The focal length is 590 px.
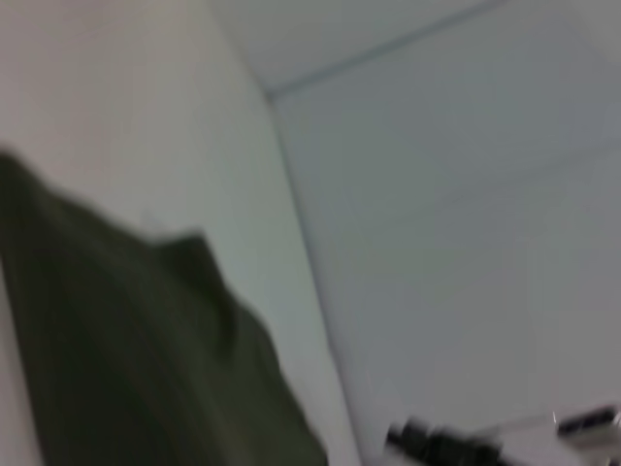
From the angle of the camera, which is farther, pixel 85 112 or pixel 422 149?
pixel 422 149

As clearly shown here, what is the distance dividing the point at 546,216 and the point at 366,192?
290 millimetres

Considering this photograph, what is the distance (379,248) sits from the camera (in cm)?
97.0

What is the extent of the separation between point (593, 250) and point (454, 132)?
294mm

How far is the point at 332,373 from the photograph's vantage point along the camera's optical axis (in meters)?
0.84

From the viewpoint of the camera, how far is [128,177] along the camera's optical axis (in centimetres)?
42.9

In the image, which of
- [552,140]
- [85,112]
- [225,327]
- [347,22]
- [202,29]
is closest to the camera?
[85,112]

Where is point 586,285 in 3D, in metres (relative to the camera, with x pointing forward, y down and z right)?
(0.834, 0.069, 0.394)

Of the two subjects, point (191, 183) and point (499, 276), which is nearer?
point (191, 183)

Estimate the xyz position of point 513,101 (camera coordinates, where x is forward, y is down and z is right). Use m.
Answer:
(0.984, -0.224, 0.346)

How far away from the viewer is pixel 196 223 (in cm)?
52.1

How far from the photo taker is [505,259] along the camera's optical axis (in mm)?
887

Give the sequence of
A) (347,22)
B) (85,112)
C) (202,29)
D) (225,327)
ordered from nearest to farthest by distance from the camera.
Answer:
(85,112) < (225,327) < (202,29) < (347,22)

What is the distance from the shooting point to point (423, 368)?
867mm

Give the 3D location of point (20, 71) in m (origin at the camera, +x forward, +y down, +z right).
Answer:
(0.347, -0.096, -0.164)

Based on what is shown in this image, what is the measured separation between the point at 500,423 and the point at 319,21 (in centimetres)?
73.8

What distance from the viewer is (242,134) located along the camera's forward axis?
2.645ft

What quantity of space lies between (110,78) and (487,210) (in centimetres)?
64.2

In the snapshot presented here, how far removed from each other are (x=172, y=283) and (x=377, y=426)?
53.7cm

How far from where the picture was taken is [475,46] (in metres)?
1.05

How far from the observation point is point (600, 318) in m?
0.81

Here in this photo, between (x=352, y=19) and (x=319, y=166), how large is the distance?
10.88 inches

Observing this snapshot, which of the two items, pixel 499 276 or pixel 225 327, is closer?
pixel 225 327
